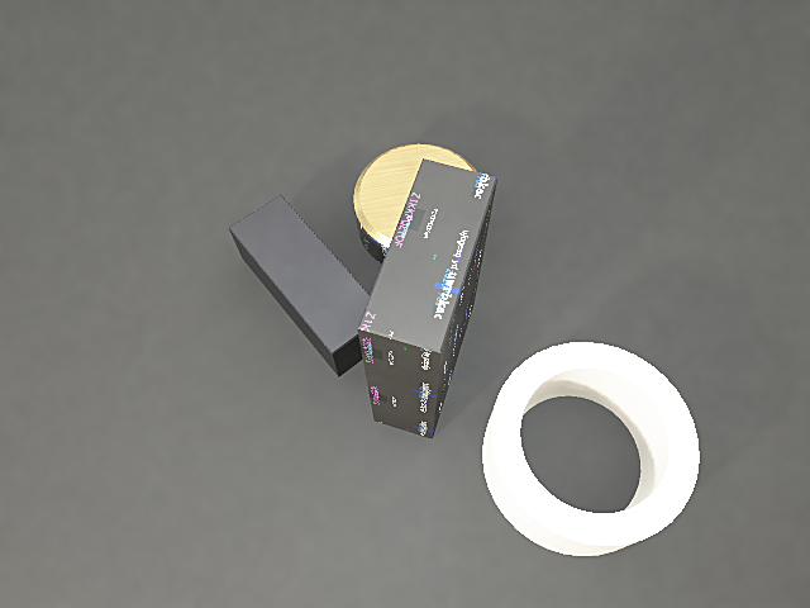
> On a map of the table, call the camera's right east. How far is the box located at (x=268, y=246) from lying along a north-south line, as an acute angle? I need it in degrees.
38
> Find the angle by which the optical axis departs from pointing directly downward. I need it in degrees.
26
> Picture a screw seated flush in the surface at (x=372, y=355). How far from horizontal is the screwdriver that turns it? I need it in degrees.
0
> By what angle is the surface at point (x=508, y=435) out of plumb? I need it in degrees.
90
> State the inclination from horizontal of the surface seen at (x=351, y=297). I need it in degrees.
0
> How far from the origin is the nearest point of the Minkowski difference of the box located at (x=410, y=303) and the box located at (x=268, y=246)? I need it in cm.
0.8
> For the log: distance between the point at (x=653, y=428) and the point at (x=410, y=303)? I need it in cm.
17.0
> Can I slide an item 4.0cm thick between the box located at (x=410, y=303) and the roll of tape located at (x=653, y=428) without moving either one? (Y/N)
N
